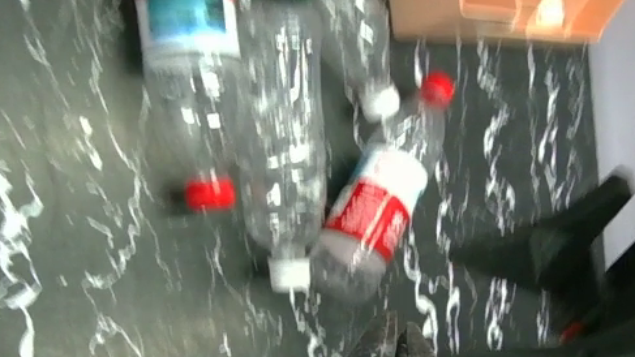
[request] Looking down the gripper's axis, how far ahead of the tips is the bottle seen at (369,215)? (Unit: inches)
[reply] approx. 9.3 inches
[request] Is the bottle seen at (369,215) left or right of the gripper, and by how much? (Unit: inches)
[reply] left 1.1 inches
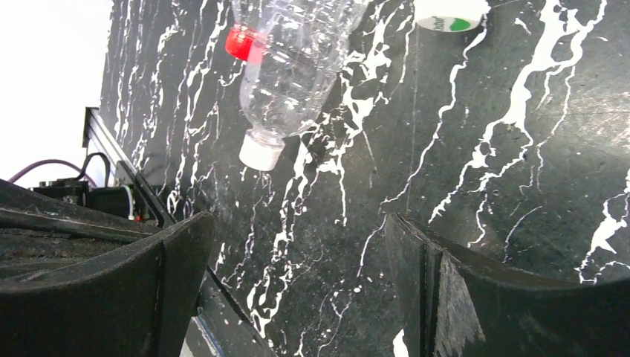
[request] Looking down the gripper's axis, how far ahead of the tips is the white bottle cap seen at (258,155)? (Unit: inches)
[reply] approx. 3.7 inches
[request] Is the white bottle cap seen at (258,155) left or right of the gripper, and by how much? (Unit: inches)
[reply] left 1.3 inches
